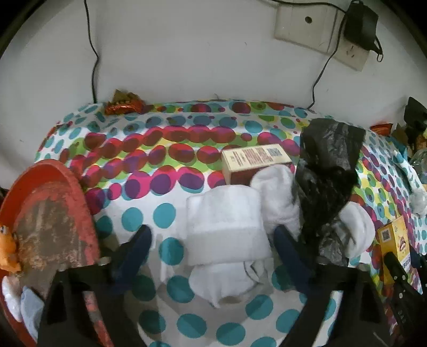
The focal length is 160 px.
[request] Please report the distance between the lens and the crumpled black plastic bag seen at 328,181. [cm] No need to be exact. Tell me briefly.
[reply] 8 cm or so.
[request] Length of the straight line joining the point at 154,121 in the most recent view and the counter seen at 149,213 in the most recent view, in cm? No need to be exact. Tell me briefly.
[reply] That's roughly 13 cm.
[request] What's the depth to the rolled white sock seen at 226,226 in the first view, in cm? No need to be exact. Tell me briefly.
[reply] It's about 9 cm away.
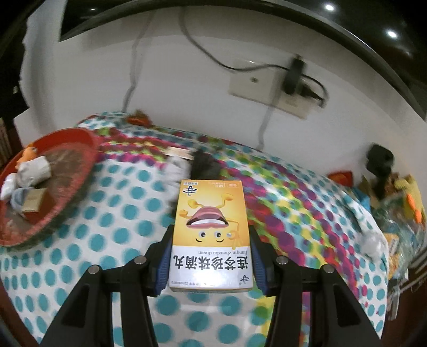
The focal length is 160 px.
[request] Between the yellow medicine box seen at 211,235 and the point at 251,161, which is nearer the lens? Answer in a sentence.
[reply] The closer one is the yellow medicine box seen at 211,235.
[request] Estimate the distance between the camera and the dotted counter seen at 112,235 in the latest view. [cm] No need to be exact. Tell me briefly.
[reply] Approximately 18 cm.
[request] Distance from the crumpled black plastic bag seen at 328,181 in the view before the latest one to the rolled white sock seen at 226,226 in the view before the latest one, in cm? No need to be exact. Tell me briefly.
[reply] Somewhere around 7 cm.
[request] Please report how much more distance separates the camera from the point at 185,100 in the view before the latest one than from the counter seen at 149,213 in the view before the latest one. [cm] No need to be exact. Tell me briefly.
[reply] It's 10 cm farther away.
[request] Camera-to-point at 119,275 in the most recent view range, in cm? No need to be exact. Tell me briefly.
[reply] Depth: 7 cm.
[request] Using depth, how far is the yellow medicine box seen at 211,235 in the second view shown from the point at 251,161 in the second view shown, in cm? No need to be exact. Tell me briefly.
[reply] They're about 26 cm apart.
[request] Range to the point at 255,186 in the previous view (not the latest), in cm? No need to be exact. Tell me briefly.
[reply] Roughly 12 cm from the viewpoint.
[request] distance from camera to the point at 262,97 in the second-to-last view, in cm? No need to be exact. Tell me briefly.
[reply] The depth is 23 cm.
